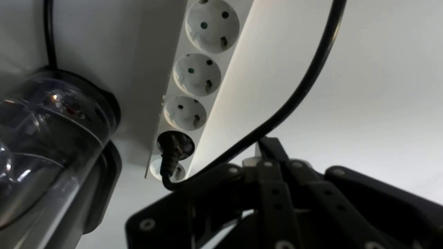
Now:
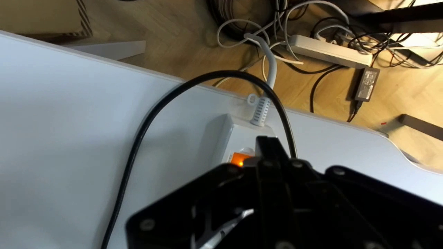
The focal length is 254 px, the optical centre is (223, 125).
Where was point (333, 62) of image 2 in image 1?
out of view
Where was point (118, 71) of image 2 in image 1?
out of view
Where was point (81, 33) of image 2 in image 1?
out of view
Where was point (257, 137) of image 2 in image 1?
moved
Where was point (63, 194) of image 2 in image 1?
out of view
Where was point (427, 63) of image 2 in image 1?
out of view
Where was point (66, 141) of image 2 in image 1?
out of view
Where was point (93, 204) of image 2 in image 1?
out of view
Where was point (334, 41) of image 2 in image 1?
out of view
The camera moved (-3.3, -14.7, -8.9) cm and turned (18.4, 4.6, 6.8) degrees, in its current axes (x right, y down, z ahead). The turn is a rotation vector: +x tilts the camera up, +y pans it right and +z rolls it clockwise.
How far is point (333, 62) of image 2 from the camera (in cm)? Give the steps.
In image 1: out of view, so can't triangulate
Depth ≈ 101.8 cm
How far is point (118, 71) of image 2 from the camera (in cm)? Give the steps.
In image 1: out of view, so can't triangulate
Depth ≈ 25.7 cm
